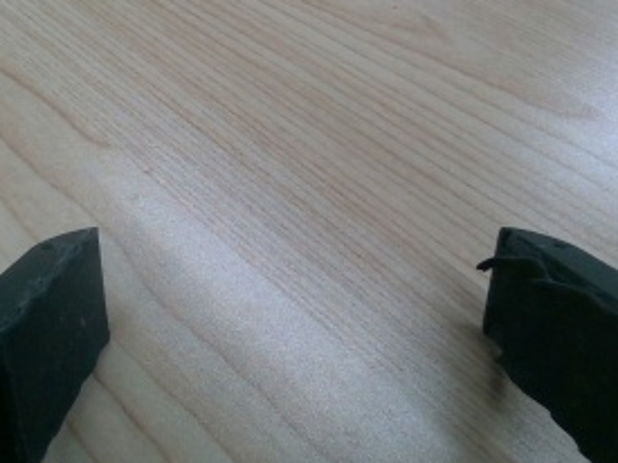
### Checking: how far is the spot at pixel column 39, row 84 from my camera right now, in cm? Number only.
12.7

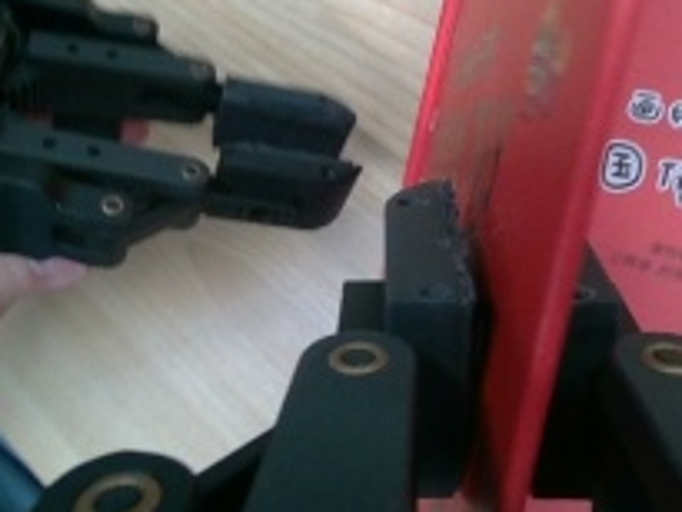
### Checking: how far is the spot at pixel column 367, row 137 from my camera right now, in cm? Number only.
24.4

